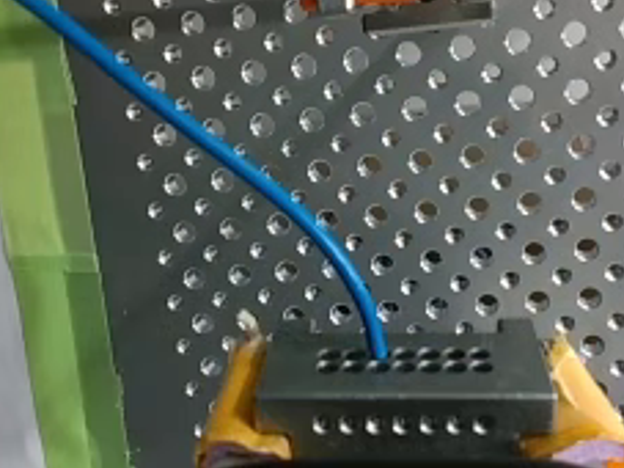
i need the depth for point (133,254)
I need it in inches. 13.9 in or so.
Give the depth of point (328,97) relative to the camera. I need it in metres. Around 0.317 m.
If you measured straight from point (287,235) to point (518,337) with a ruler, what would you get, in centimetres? Roughly 21.0 cm.
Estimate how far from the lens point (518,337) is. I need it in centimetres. Maybe 13.0 cm.
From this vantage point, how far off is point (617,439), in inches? 4.6 in or so.
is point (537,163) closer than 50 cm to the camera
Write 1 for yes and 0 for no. 1
